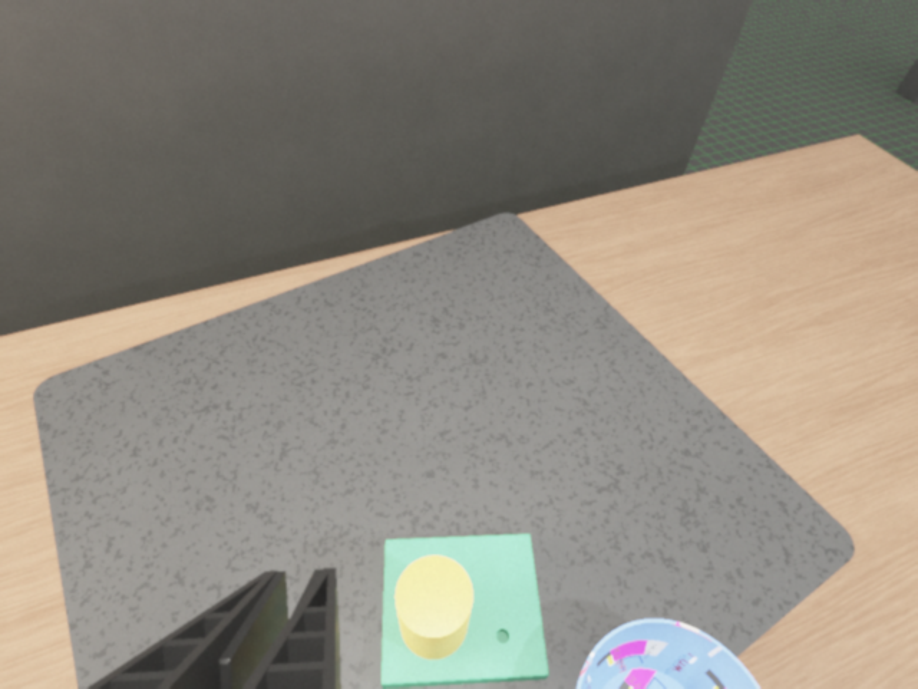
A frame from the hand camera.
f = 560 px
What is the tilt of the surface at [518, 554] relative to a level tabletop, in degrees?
0 degrees
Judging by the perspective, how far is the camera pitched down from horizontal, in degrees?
50 degrees
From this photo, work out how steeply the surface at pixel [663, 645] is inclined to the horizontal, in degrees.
66 degrees
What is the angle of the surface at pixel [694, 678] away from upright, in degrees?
31 degrees
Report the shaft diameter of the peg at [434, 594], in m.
0.03 meters
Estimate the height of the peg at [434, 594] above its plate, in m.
0.05 meters
